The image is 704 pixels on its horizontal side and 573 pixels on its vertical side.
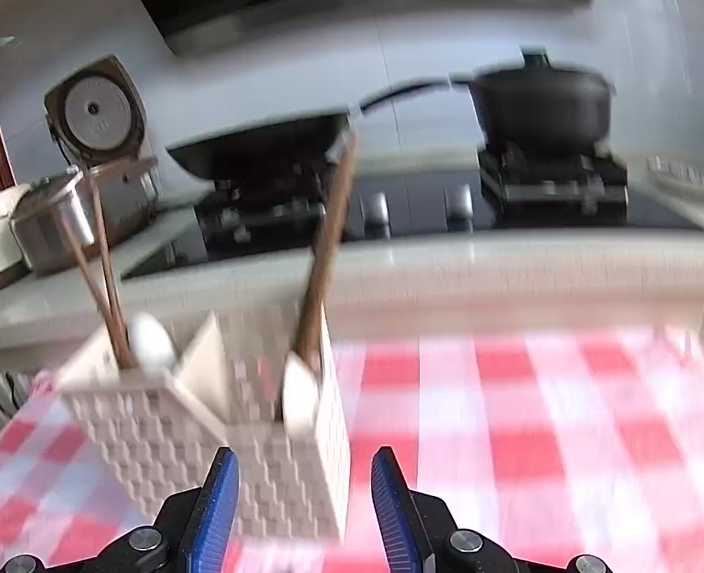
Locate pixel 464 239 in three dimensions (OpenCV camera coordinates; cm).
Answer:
(12.1, -5.3, 44.4)

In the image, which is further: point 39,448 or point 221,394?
point 39,448

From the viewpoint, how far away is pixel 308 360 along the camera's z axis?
233 mm

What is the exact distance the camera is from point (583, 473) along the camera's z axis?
0.838 feet

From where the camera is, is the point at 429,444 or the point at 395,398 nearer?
the point at 429,444

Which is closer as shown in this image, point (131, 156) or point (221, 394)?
point (221, 394)

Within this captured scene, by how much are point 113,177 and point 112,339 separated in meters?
0.66

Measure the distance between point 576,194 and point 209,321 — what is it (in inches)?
21.38

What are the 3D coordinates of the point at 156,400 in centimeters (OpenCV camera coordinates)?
(-9.6, 5.4, 18.7)

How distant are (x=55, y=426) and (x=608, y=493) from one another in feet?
1.85

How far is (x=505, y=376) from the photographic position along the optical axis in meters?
0.38

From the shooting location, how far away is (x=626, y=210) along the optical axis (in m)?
0.50

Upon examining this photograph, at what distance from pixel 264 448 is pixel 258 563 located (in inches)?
4.07

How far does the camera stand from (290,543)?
24.0 centimetres

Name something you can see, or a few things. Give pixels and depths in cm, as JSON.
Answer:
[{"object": "white woven utensil holder", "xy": [279, 481], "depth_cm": 21.0}, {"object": "white spoon", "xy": [151, 339], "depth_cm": 25.2}]

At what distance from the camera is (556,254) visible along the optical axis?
1.258ft

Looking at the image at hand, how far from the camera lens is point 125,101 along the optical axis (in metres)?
0.83

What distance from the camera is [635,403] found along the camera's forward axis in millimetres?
307
